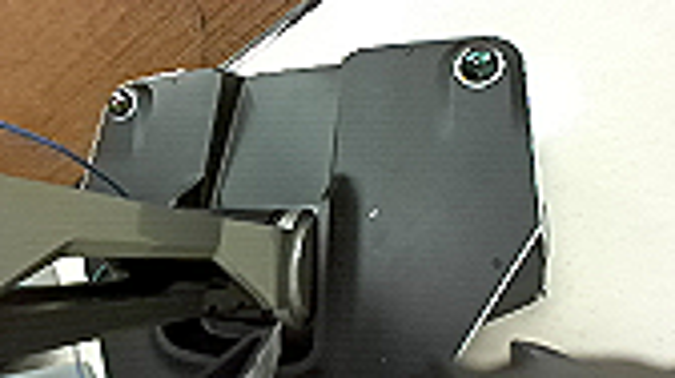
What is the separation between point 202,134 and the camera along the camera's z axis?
1.733 feet

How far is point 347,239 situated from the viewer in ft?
1.326

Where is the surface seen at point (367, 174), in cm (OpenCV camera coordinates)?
(3.6, -1.6, 42.6)

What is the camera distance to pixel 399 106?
44.2cm

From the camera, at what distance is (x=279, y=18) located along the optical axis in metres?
0.850

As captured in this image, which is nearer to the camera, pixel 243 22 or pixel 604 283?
pixel 604 283

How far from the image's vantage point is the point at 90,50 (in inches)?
35.91

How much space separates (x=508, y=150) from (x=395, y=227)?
14.7cm

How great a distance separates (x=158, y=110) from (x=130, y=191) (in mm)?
132

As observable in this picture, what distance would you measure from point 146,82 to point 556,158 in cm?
70.4

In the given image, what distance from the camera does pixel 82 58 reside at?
0.924 metres

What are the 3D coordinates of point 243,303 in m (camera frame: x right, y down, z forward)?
(-0.083, 0.102, 0.323)

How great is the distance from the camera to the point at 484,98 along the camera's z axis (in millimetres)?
414

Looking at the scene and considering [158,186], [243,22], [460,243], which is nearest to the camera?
[460,243]

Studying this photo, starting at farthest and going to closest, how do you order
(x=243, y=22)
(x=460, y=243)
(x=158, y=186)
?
1. (x=243, y=22)
2. (x=158, y=186)
3. (x=460, y=243)

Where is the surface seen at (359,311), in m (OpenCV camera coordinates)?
(0.024, 0.129, 0.380)

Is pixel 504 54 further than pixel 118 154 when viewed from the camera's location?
No

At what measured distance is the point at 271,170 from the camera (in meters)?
0.509

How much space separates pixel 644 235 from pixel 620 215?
45mm

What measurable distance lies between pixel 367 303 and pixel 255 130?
0.306 metres

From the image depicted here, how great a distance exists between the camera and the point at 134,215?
0.738 ft

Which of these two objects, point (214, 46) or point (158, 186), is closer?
point (158, 186)

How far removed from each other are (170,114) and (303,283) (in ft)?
1.194
